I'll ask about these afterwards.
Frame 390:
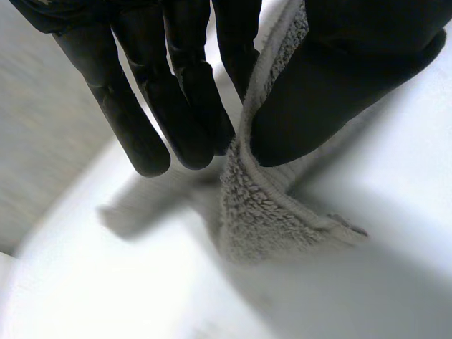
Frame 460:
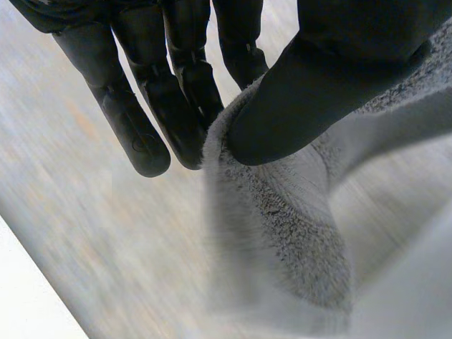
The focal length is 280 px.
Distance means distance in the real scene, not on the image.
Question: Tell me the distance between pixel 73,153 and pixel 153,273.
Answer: 10.9 in

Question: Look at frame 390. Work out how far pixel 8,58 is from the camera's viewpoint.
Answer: 20.9 in

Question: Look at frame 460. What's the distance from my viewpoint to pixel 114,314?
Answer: 20.2 in

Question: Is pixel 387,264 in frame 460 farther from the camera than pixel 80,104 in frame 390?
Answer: no

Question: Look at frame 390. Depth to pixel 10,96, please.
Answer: 21.4 in

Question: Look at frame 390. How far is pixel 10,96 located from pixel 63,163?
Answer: 6.2 in

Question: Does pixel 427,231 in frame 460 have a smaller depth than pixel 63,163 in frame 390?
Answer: yes

